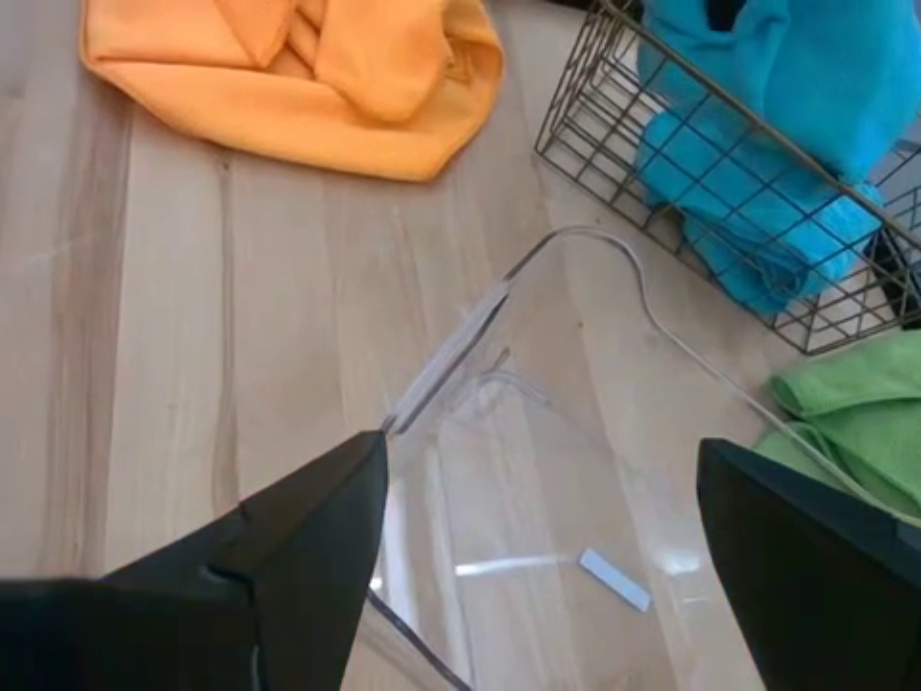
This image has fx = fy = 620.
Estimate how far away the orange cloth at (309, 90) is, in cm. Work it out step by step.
True span ≈ 22.4 cm
Endpoints: (121, 90), (495, 90)
Span in pixels = 495 − 121 = 374 px
Distance from the camera = focal length × true span / span in pixels = 620 × 22.4 / 374 = 37.1 cm
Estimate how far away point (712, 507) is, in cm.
9.8
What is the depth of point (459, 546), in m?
0.28
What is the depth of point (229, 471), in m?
0.26
